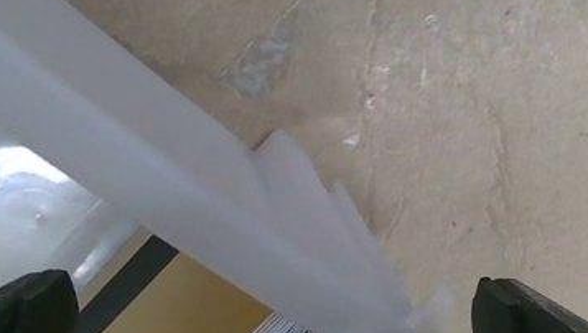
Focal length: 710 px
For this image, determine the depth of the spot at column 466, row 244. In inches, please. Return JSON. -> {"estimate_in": 8.7}
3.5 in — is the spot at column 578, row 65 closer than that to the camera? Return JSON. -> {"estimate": false}
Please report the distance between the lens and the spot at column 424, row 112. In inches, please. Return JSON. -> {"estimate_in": 7.8}
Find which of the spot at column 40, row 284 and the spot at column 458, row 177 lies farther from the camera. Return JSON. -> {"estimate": "spot at column 458, row 177"}
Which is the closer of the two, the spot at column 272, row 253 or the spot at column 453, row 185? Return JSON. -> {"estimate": "spot at column 272, row 253"}
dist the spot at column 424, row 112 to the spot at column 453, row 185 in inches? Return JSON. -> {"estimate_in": 1.1}
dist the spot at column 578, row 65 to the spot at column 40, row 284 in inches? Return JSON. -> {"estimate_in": 6.1}
